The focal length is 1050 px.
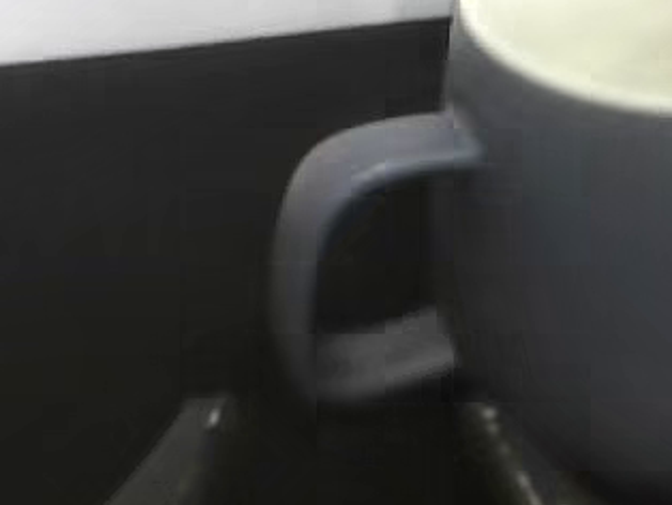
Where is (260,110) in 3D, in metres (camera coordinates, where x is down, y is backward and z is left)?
(-0.041, -0.301, 0.022)

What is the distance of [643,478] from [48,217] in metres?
0.160

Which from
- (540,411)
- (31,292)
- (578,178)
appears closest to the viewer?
(578,178)

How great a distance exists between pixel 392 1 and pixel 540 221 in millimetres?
193

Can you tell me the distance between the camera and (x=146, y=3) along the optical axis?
0.332 metres

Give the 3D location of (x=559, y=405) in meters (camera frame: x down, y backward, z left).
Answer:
(0.026, -0.183, -0.038)

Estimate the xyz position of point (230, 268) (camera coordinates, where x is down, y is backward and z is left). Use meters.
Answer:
(0.004, -0.250, 0.025)

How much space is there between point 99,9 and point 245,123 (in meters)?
0.073

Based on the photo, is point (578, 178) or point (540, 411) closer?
point (578, 178)

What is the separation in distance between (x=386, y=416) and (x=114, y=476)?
0.055 meters

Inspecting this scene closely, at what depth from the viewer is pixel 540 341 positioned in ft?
0.580

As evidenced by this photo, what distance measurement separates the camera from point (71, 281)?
0.827 ft

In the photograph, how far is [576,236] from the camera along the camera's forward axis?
15.9 cm

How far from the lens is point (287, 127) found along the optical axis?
29.4cm

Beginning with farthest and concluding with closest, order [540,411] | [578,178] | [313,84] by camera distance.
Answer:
[313,84], [540,411], [578,178]

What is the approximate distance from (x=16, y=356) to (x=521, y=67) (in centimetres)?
13.5

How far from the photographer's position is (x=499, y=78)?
0.528 feet

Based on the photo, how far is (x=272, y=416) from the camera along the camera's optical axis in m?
0.216

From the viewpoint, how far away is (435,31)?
327mm

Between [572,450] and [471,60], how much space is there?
0.072 meters

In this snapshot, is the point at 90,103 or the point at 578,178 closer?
the point at 578,178

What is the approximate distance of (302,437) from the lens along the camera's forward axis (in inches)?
8.31

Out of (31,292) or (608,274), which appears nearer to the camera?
(608,274)
